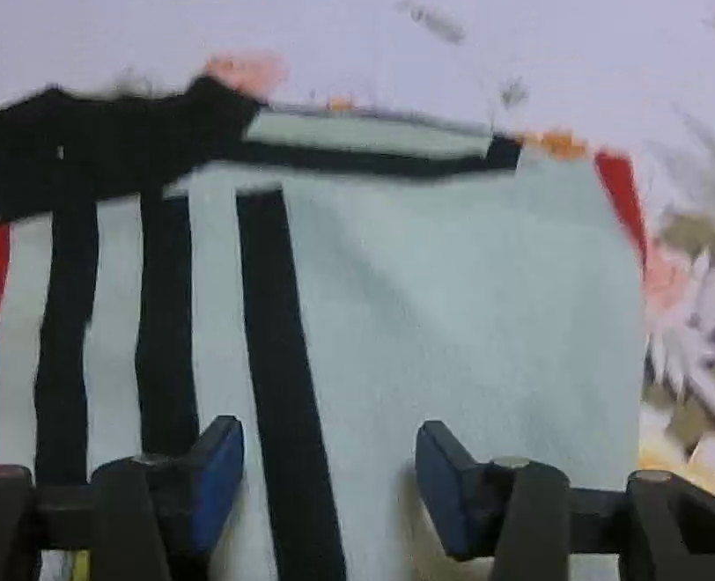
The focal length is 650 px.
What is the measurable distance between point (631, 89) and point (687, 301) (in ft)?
0.501

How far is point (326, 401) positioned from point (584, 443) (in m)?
0.079

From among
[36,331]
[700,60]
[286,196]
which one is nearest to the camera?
[36,331]

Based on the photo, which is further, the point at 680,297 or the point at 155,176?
the point at 155,176

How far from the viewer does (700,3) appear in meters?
0.410

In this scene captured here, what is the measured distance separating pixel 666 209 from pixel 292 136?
16.9cm

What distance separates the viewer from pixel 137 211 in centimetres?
25.0

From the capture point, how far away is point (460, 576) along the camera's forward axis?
6.27 inches

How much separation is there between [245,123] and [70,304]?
12.4cm

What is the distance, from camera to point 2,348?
20.5 centimetres

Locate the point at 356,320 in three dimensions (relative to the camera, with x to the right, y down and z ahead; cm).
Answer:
(0.0, 1.0, 21.8)

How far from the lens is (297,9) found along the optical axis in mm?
388

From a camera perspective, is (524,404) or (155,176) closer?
(524,404)

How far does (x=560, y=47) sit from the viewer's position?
355mm

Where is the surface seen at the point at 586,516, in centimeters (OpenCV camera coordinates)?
(3.4, 3.3, 8.8)

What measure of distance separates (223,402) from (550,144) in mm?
193

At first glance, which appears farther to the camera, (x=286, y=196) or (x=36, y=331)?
(x=286, y=196)

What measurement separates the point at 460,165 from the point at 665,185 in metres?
0.097

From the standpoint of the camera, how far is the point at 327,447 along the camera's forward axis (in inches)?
7.36

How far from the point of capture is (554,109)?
1.022 feet

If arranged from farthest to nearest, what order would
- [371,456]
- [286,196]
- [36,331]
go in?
[286,196]
[36,331]
[371,456]

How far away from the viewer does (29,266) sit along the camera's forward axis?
0.229m

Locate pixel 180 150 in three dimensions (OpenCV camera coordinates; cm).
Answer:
(-7.9, -6.3, 28.4)
